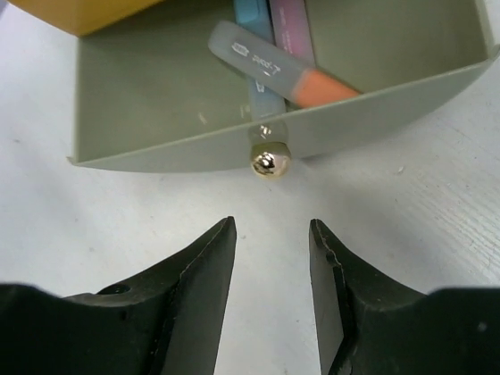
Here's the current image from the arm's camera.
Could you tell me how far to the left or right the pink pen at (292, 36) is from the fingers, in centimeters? 0.9 centimetres to the right
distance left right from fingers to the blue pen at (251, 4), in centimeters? 1.8 centimetres to the left
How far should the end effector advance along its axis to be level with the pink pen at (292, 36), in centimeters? ~14.1 centimetres
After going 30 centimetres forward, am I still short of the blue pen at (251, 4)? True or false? false
